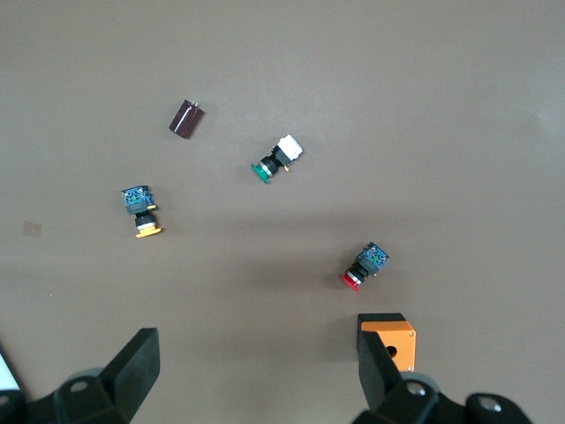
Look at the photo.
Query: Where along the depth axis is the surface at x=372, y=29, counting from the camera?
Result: 51 cm
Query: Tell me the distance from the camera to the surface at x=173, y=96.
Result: 53 cm
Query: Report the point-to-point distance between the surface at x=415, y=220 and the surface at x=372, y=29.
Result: 30 cm
